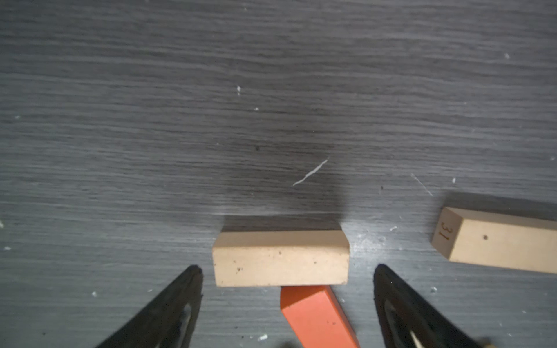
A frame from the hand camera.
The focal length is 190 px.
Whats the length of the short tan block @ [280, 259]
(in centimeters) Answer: Around 7.5 centimeters
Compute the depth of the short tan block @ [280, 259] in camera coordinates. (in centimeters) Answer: Around 10.7 centimeters
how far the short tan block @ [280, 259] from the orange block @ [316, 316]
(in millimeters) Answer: Around 43 millimeters
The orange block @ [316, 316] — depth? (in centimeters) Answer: Around 11.6 centimeters
